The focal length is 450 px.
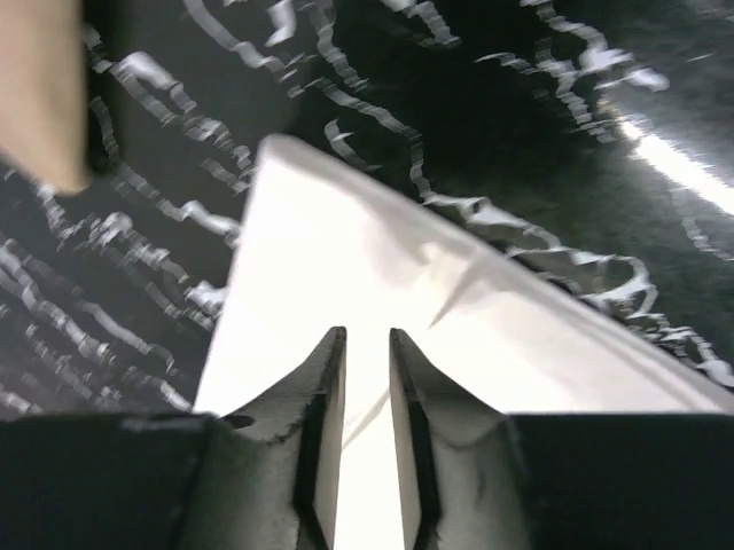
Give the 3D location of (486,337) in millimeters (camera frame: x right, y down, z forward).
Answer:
(55, 27, 213)

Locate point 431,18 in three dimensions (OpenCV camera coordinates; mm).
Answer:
(21, -92, 157)

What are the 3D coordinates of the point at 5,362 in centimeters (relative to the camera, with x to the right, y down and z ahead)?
(-35.5, 8.0, 43.0)

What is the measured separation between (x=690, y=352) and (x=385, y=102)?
0.532 feet

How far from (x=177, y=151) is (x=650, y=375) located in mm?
247

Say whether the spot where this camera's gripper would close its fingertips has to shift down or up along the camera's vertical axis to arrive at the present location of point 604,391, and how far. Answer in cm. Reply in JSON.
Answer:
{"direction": "down", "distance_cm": 3.2}

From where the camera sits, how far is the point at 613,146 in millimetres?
157

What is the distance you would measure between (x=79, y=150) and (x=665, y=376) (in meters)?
0.304

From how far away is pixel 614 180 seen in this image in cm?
16.2

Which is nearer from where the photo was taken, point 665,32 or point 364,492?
point 665,32

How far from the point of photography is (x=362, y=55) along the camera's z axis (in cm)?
17.1

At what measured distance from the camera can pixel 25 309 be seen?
1.193 feet

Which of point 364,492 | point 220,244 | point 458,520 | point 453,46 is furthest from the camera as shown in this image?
point 364,492

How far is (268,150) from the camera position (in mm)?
206

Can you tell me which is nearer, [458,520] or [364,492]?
[458,520]

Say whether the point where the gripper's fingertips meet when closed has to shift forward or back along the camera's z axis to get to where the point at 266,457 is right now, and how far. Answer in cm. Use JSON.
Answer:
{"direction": "back", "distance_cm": 10.4}

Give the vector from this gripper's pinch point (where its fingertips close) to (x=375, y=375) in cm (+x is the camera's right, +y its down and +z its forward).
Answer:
(0.4, 3.4, 10.3)

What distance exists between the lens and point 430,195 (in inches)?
7.49

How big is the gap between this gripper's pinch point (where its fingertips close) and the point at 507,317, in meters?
0.084

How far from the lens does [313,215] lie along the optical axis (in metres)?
0.215

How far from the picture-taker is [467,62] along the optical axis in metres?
0.160

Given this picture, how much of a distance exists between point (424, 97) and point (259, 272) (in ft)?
0.413

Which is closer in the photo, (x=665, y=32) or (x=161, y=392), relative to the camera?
(x=665, y=32)

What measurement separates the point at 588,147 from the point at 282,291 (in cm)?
16.0

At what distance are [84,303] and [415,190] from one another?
27.3 centimetres

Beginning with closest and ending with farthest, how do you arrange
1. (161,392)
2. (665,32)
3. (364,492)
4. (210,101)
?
(665,32)
(210,101)
(364,492)
(161,392)

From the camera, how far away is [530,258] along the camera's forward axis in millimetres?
189
